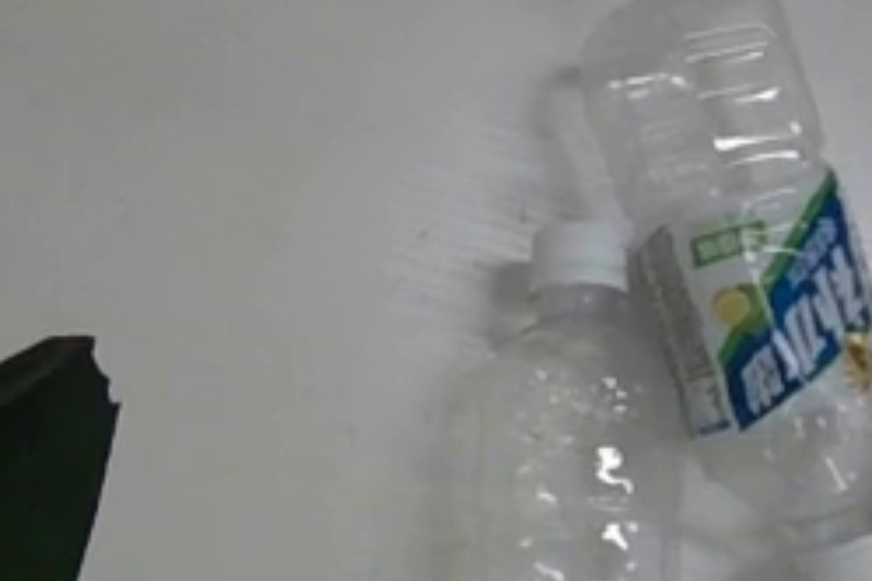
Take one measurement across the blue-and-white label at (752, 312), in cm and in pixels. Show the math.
Real size ≈ 6.5 cm
Opposite edges: (667, 341), (866, 274)
Size in pixels = √((866 - 667)² + (341 - 274)²) = 210 px
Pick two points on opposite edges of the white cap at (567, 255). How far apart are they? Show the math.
Real size ≈ 2.9 cm
Opposite edges: (534, 255), (625, 255)
Size in pixels = 625 - 534 = 91 px
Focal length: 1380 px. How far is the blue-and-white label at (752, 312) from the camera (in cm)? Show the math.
Depth = focal length × real size / size in pixels = 1380 × 6.5 / 210 = 42.7 cm
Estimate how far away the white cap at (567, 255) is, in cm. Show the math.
Depth = focal length × real size / size in pixels = 1380 × 2.9 / 91 = 44.0 cm
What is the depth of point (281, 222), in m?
0.446
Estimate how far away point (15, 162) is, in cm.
43.1
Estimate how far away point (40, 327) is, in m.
0.421
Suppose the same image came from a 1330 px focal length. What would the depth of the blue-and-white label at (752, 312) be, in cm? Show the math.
Depth = focal length × real size / size in pixels = 1330 × 6.5 / 210 = 41.2 cm
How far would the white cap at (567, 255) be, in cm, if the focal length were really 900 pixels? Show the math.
Depth = focal length × real size / size in pixels = 900 × 2.9 / 91 = 28.7 cm
